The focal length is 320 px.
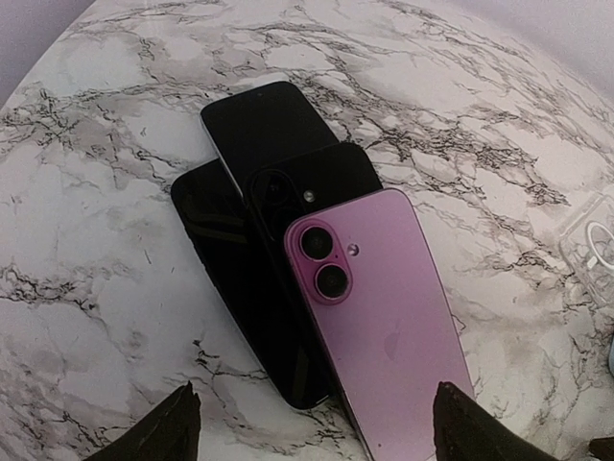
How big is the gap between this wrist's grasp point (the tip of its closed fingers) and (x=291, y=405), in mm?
68

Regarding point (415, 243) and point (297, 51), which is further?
point (297, 51)

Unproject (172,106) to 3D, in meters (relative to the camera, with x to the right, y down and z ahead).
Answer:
(-0.103, -0.096, 0.209)

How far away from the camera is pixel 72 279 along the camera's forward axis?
15.2cm

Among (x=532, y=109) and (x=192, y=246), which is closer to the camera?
(x=192, y=246)

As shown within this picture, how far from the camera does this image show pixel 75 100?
19.8 centimetres

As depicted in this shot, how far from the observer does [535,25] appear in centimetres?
37.2

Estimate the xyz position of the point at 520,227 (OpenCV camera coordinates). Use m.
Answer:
(0.166, -0.008, 0.223)

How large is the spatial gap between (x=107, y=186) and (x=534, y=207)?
32.9 centimetres

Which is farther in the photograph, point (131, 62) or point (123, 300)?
point (131, 62)

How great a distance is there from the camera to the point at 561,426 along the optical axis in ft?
0.54

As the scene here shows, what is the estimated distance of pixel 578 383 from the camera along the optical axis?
180mm

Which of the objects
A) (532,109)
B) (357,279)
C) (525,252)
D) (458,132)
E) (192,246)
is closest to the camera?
(357,279)

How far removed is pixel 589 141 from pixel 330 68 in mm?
361

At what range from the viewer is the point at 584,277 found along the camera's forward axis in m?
0.22

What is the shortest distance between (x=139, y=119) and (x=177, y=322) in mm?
147

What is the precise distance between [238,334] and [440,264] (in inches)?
5.15

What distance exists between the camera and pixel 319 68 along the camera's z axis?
0.815 ft

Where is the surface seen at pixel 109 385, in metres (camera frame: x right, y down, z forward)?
(-0.108, 0.079, 0.137)

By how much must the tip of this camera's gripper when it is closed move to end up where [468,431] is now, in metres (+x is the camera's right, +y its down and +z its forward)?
(0.039, -0.003, -0.026)

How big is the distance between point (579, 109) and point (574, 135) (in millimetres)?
99

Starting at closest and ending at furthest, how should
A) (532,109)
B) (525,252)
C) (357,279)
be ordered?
(357,279), (525,252), (532,109)

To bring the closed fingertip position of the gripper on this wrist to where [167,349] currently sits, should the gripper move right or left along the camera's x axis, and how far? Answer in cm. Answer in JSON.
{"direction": "left", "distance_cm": 7.7}

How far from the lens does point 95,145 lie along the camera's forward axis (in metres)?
0.19

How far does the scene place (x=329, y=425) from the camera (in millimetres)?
150

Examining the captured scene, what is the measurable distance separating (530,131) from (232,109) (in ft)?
0.97

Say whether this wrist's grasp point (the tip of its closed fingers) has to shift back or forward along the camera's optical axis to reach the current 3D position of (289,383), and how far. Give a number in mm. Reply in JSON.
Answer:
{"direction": "forward", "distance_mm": 56}
